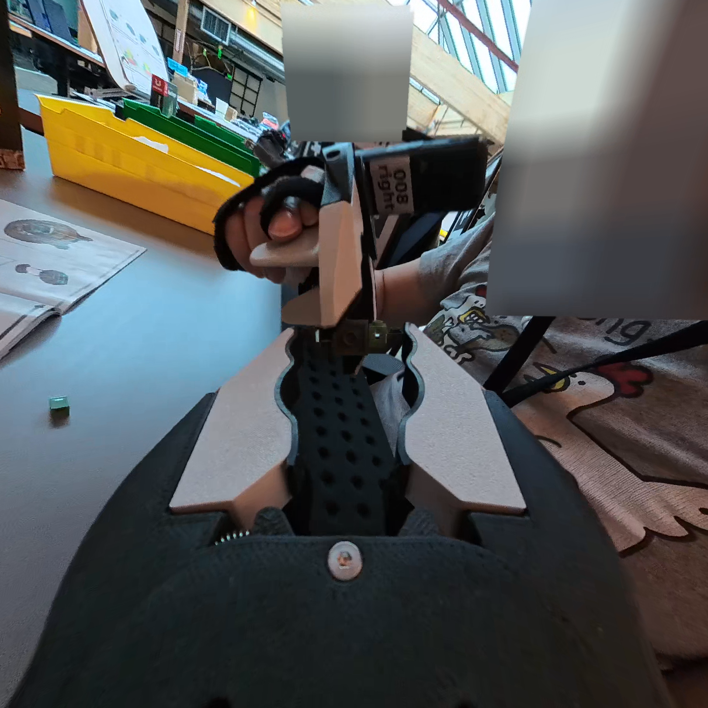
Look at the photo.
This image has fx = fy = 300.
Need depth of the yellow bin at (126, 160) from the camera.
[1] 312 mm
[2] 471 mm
2
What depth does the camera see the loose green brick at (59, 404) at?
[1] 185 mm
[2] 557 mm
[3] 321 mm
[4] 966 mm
1
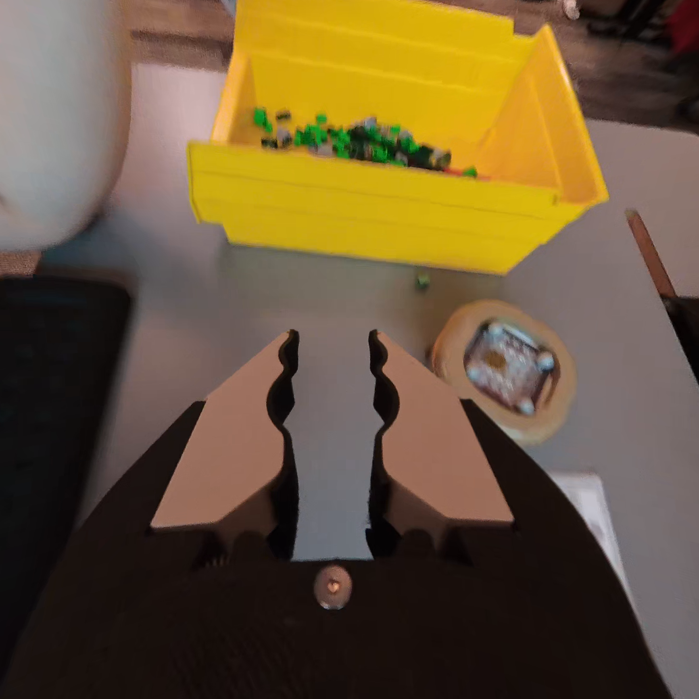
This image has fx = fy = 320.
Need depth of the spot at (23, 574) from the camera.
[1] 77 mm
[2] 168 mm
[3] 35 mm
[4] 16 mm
2
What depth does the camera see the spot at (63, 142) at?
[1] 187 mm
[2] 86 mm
1
